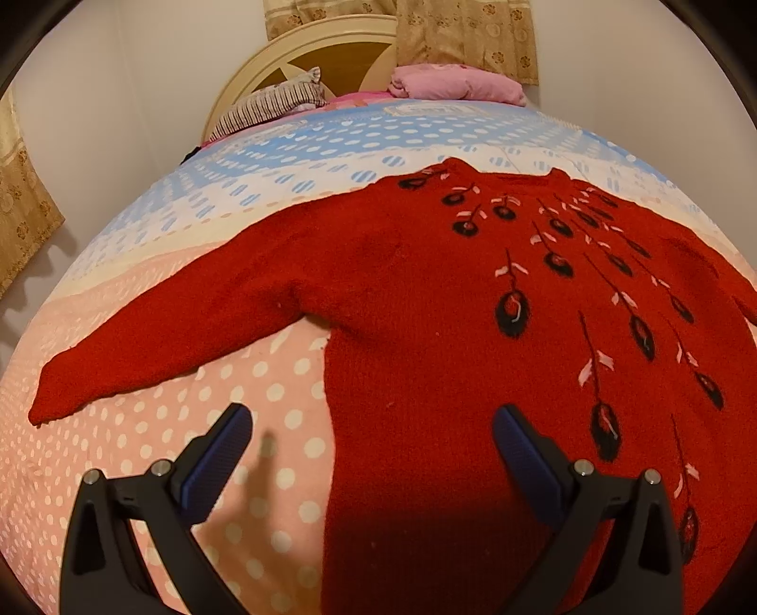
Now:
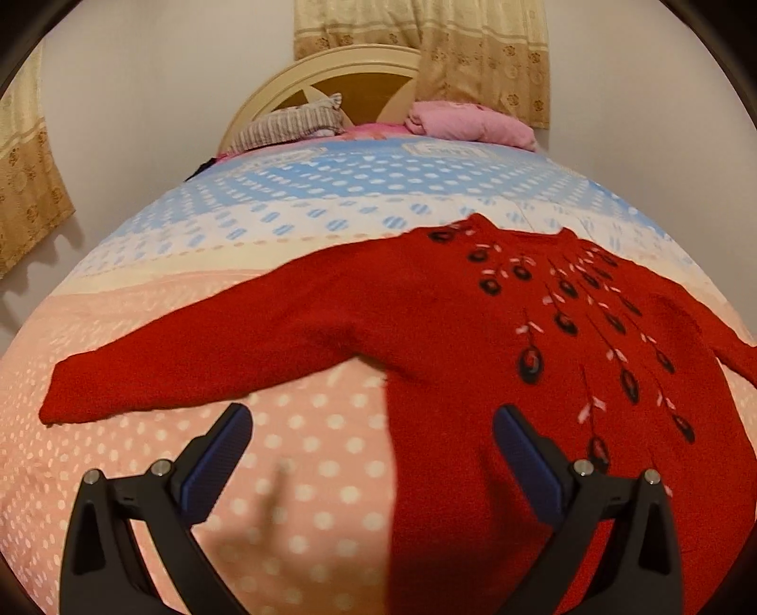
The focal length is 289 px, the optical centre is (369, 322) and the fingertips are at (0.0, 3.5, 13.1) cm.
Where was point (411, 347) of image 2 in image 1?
[368, 300]
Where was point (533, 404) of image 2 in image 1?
[517, 362]
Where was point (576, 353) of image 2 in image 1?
[572, 298]
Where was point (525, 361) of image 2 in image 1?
[506, 307]
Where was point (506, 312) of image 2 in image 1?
[484, 254]
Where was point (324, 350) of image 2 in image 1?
[272, 313]
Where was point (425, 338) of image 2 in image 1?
[385, 288]
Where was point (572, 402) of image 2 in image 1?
[569, 358]
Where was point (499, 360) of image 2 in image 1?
[473, 307]
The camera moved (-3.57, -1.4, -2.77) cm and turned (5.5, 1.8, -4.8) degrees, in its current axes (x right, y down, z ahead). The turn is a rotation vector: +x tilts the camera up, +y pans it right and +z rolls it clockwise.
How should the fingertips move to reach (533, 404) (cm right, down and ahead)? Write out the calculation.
In image 1: (517, 362)
Lens distortion: too large to triangulate
Depth: about 14.8 cm
Right of the camera: about 9.8 cm
Down from the camera: about 4.9 cm
Offset = (right, down, depth) - fingertips = (9.8, 4.9, 14.8) - (0.0, 3.5, 13.1) = (9.8, 1.4, 1.7) cm
Between the fingers? no
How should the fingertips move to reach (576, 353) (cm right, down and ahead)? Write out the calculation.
In image 1: (572, 298)
Lens distortion: too large to triangulate
Depth: about 17.2 cm
Right of the camera: about 15.3 cm
Down from the camera: about 2.3 cm
Offset = (right, down, depth) - fingertips = (15.3, 2.3, 17.2) - (0.0, 3.5, 13.1) = (15.3, -1.2, 4.1) cm
Between the fingers? no
